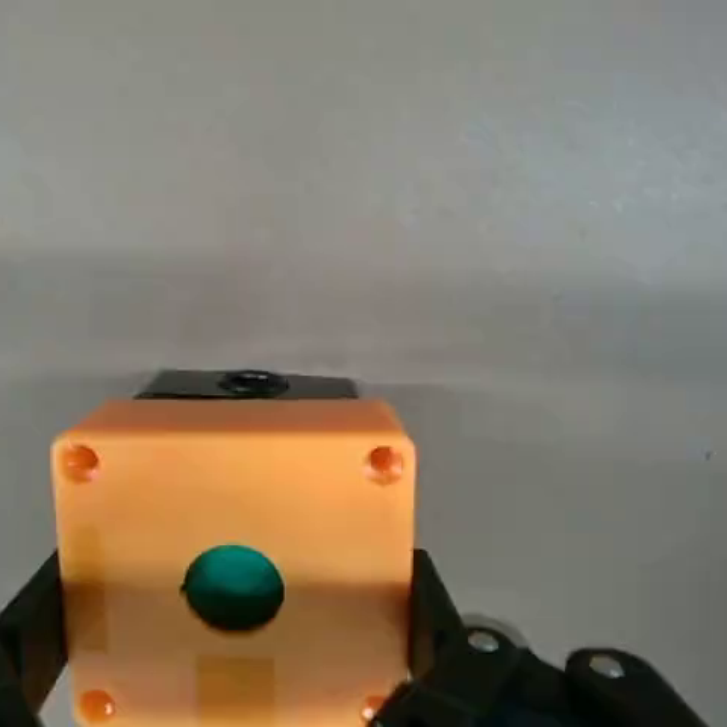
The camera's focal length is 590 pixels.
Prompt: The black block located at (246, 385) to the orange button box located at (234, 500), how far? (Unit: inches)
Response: 2.6

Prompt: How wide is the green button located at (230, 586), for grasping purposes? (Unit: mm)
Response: 22

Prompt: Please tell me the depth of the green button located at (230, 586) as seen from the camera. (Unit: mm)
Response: 130

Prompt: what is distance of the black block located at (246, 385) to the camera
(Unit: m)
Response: 0.188

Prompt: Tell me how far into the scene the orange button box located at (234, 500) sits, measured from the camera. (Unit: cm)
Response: 12.7

